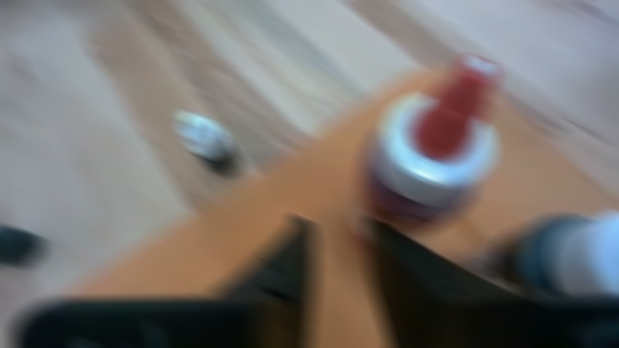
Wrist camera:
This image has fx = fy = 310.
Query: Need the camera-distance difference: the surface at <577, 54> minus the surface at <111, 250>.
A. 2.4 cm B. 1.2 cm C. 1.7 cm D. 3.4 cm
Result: D
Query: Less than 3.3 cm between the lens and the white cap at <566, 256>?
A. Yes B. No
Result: B
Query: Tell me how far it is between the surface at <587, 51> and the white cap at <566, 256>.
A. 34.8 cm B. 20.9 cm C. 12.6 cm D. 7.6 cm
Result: B
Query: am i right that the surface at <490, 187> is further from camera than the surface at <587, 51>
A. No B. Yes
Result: A
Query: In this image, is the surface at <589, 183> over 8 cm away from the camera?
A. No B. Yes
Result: B
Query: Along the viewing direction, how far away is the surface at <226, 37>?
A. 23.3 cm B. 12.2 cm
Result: A
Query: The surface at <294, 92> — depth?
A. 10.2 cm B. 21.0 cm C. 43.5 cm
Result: B
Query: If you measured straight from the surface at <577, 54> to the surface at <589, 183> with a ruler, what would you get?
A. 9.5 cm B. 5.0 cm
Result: A
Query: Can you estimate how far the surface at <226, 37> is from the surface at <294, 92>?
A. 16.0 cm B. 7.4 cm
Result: B
